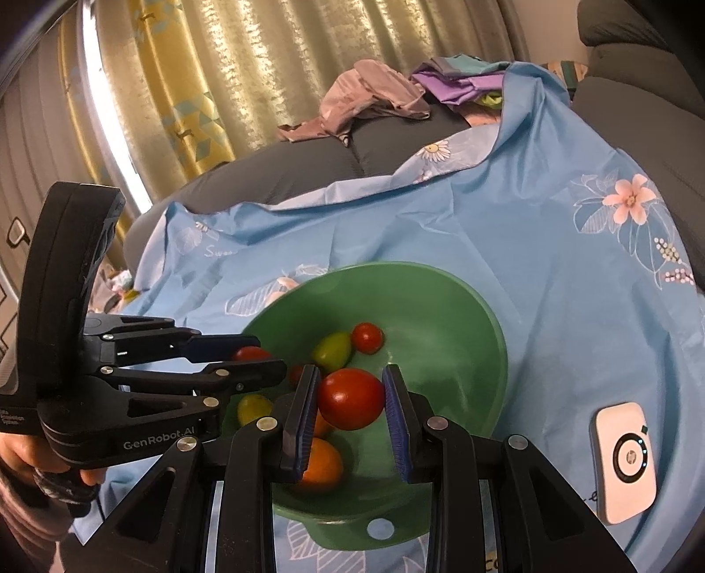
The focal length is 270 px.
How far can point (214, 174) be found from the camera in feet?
1.923

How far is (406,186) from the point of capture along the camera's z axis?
1.661 ft

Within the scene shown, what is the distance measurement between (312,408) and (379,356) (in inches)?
6.24

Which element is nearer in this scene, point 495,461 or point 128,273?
point 495,461

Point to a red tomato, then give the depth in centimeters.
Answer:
(368, 337), 24.8 centimeters

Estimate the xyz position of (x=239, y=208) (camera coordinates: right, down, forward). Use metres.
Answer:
(-0.244, -0.205, 0.535)

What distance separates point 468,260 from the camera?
0.326 meters

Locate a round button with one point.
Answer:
(626, 459)

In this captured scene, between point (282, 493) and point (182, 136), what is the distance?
1.148 m

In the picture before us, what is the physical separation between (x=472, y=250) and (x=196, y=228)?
0.612 metres

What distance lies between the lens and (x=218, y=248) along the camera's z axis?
0.601 m

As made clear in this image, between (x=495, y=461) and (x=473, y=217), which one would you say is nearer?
(x=495, y=461)

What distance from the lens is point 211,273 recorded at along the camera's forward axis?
49.4 cm

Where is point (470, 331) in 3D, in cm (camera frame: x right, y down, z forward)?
(8.4, 2.1, 17.8)

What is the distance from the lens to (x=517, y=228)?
35.9 centimetres

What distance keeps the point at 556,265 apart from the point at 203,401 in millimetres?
382

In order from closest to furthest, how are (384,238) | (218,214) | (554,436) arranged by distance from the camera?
(554,436) → (384,238) → (218,214)

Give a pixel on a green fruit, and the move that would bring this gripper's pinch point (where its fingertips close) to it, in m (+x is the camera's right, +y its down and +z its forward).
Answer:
[333, 351], offset (-0.017, 0.008, 0.114)

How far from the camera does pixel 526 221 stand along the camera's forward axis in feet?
1.198

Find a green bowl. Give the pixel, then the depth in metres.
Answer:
(441, 287), 0.200 metres

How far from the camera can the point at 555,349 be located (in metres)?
0.196
